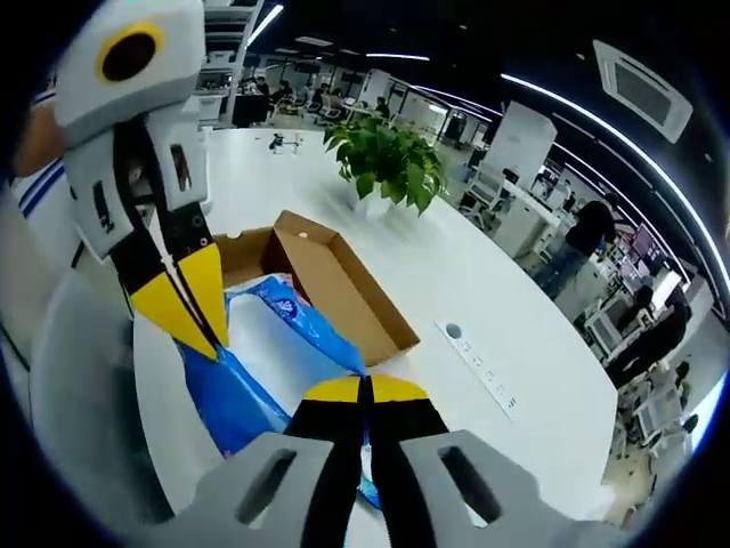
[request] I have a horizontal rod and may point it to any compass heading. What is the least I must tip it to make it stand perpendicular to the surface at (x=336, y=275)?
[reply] approximately 61 degrees
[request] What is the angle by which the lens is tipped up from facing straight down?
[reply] approximately 50 degrees
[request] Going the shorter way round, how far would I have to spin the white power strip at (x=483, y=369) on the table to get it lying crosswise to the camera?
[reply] approximately 56 degrees
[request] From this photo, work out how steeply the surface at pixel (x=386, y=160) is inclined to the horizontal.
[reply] approximately 85 degrees
